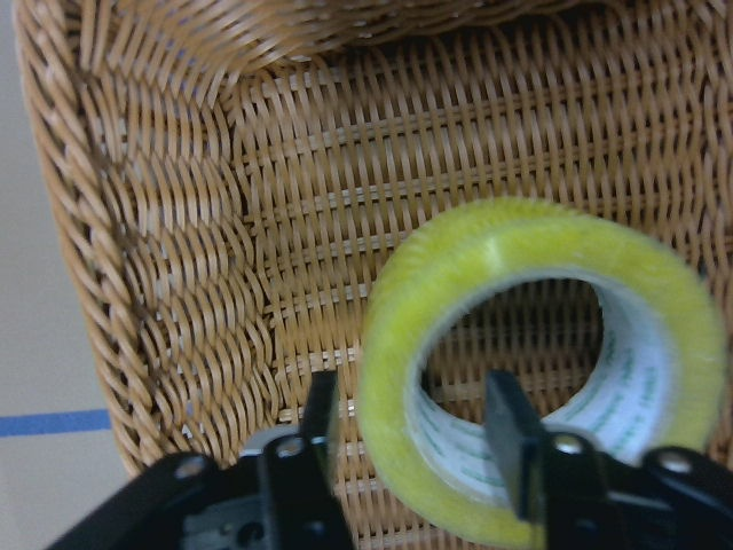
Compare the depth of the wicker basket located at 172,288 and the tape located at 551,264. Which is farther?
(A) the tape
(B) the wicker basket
(B)

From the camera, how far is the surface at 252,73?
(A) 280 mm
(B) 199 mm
(B)

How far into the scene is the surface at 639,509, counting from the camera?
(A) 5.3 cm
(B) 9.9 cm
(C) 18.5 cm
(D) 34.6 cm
(B)

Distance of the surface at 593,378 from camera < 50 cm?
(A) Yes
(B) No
(A)

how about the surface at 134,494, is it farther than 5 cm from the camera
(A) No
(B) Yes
(B)

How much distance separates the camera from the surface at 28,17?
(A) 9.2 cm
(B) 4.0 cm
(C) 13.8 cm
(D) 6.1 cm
(C)

